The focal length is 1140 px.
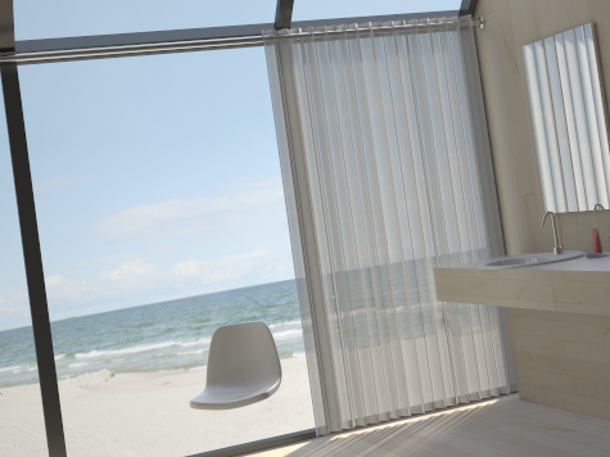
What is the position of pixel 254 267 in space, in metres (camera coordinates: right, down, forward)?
(-0.69, 0.54, 16.10)

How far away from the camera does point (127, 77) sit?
624 inches

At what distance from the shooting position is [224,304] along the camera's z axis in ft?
52.7

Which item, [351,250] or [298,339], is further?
[298,339]

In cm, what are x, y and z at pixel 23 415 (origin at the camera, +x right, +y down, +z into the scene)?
(-367, 244, 1550)

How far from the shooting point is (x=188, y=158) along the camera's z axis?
15983 mm

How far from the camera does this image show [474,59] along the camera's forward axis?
20.1ft

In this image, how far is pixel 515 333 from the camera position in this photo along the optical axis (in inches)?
237

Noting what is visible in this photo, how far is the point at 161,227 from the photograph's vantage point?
15.9m

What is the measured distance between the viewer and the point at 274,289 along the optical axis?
16128 millimetres

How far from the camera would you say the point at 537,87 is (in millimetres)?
5656

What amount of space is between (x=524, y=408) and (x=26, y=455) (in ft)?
35.9

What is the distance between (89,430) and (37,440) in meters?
0.66

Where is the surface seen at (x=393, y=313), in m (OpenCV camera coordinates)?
(0.46, 0.44, 5.95)

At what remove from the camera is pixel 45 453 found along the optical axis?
15.6 metres

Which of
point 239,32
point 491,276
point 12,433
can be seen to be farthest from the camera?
point 12,433

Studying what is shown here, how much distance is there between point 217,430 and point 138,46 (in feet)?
36.5

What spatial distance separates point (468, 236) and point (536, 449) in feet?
4.81

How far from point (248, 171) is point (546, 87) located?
10702mm

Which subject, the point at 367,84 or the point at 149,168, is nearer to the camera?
the point at 367,84

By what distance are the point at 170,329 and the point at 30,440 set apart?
2284mm

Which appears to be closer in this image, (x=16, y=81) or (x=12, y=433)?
(x=16, y=81)

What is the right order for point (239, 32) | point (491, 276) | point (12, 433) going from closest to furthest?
point (491, 276), point (239, 32), point (12, 433)
